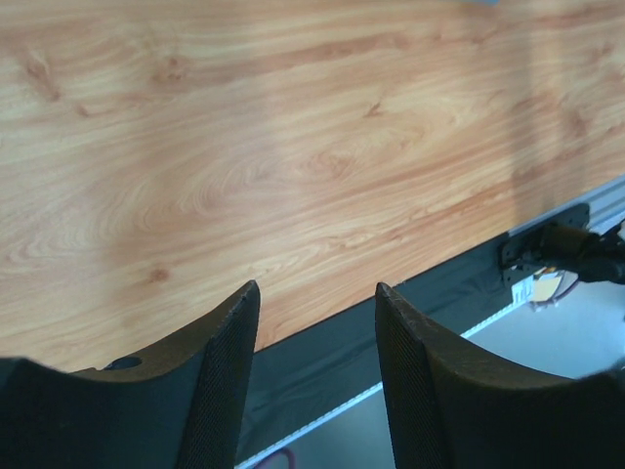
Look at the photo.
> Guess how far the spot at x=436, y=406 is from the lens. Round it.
7 cm
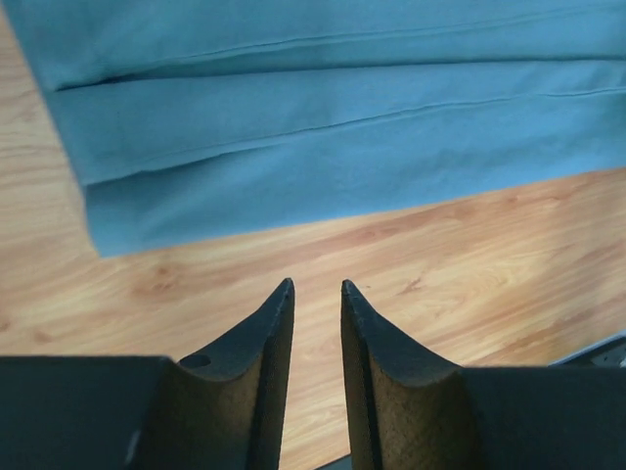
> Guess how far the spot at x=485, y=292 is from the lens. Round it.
37 cm
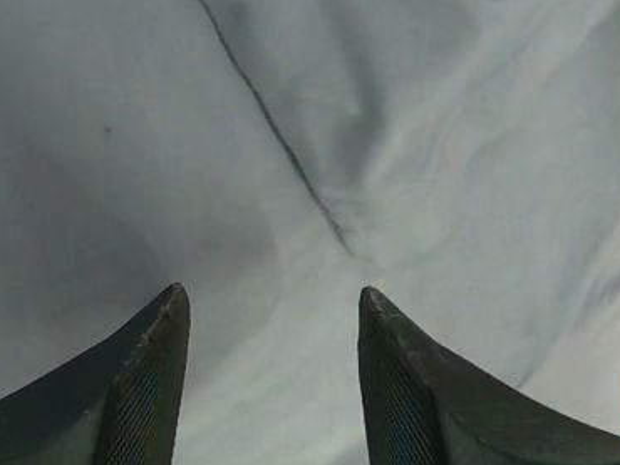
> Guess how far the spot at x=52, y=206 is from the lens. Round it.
13 cm
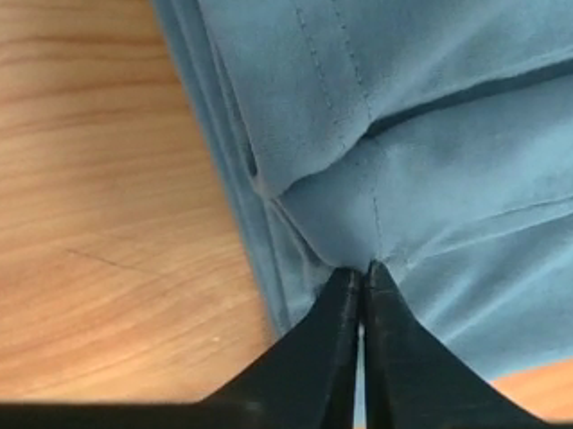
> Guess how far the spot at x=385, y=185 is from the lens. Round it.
15 cm
